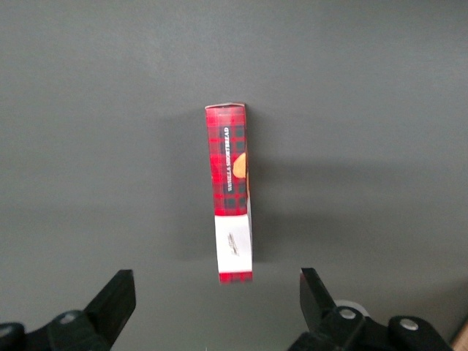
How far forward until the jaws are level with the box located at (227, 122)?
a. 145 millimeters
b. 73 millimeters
a.
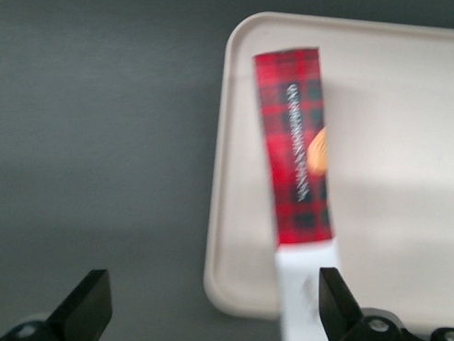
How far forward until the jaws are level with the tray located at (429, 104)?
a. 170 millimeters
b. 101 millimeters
a.
